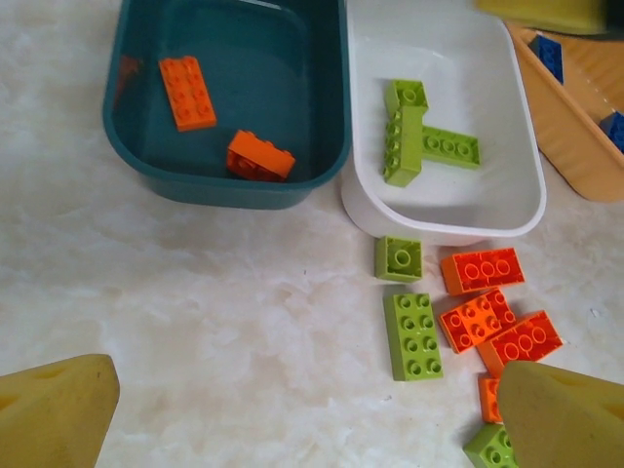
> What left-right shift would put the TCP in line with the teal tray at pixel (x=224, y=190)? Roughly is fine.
2 inches to the left
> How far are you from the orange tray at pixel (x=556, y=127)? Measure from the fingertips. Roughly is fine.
16 inches
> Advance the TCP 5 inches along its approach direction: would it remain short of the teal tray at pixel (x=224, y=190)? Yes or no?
Yes
